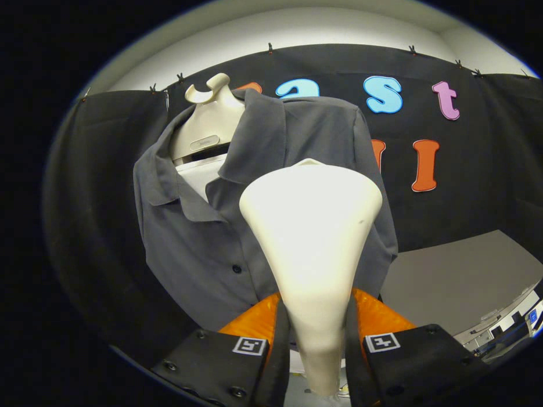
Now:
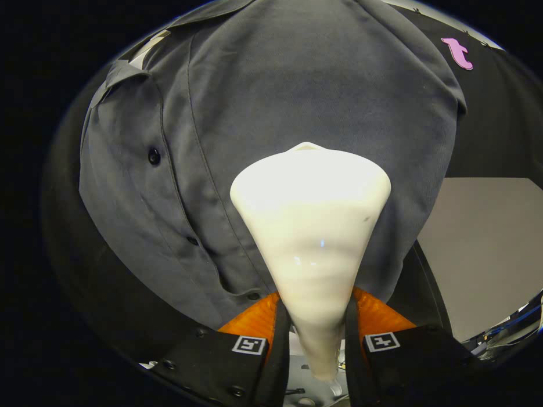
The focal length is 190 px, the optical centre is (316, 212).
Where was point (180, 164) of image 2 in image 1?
[256, 273]
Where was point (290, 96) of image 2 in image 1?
hidden
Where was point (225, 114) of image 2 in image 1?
hidden
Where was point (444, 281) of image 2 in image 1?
hidden
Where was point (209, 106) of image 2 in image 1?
hidden
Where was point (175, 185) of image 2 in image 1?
[251, 281]
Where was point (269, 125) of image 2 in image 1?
hidden
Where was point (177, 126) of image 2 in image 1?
[254, 257]
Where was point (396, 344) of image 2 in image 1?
on the gripper
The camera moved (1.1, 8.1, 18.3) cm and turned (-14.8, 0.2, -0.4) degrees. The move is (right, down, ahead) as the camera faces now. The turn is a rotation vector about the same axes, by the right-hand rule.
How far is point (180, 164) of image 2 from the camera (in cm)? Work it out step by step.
Match in image 1: (256, 273)
Lens distortion: too large to triangulate
Depth ≈ 12.0 cm
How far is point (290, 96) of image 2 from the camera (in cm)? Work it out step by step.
Match in image 1: hidden, so can't triangulate
Depth ≈ 9.8 cm
